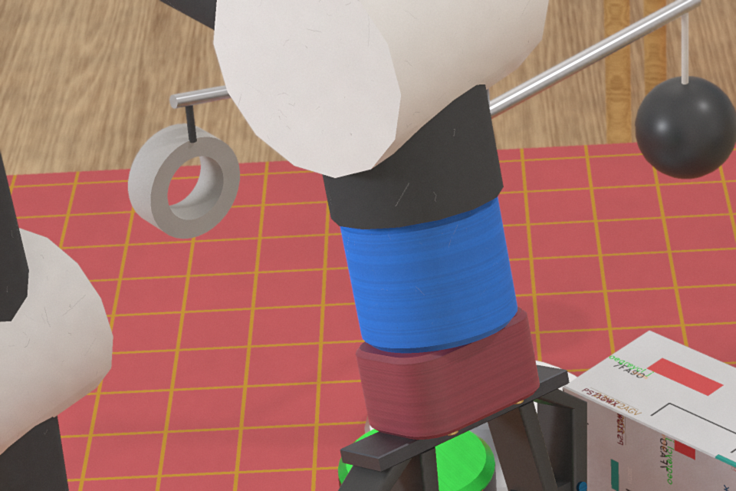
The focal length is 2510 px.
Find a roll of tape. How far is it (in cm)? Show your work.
Position in the image: (206, 192)
Opposite edges: (154, 226), (212, 135)
Size in the image = sqrt((212 - 154)^2 + (226 - 135)^2) = 108 px
True size ≈ 5.0 cm
Depth = focal length * true size / size in the image = 2510 * 5.0 / 108 = 116.2 cm
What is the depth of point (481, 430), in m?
1.364
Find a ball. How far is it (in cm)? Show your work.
Position in the image: (686, 127)
Opposite edges: (685, 84), (685, 179)
Size in the image = 179 - 84 = 95 px
True size ≈ 5.2 cm
Depth = focal length * true size / size in the image = 2510 * 5.2 / 95 = 137.4 cm
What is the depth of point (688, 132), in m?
1.357
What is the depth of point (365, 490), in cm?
92.6
